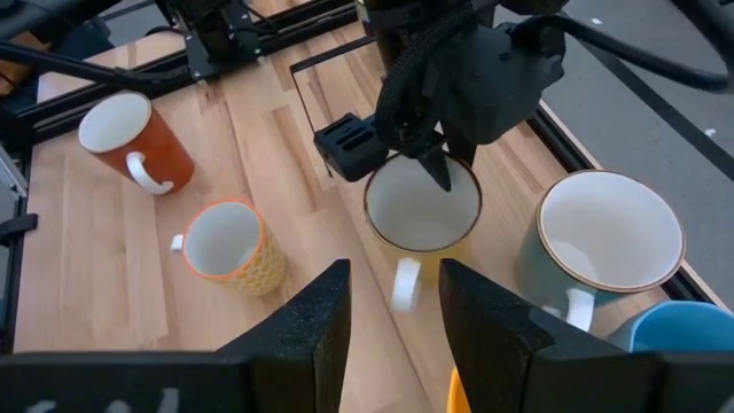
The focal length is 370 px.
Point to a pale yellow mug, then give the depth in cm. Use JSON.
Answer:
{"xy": [423, 212], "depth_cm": 29.9}

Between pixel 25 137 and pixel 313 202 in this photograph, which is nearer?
pixel 313 202

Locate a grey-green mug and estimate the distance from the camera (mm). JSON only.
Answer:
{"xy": [596, 246], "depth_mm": 260}

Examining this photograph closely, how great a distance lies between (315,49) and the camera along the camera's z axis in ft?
2.110

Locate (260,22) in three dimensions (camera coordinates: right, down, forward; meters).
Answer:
(-0.187, -0.339, 0.671)

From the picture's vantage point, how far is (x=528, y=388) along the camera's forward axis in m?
0.060

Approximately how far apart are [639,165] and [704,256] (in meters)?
0.376

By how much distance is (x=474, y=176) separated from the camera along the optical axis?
0.298 metres

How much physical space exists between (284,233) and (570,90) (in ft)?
5.250

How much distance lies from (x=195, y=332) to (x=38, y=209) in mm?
351

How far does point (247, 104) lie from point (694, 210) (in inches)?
59.47

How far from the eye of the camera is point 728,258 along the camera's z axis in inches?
46.79

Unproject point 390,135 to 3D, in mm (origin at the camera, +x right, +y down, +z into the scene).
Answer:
(17, -46, 235)

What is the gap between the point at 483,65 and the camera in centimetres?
20.6

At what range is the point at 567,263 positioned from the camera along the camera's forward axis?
254mm

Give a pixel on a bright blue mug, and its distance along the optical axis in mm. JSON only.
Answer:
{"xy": [688, 334], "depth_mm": 276}

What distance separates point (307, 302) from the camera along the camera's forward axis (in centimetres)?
7.6

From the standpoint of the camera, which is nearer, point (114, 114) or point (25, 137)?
point (114, 114)

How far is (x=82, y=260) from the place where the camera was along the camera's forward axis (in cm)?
50.3

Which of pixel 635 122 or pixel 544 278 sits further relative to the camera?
pixel 635 122
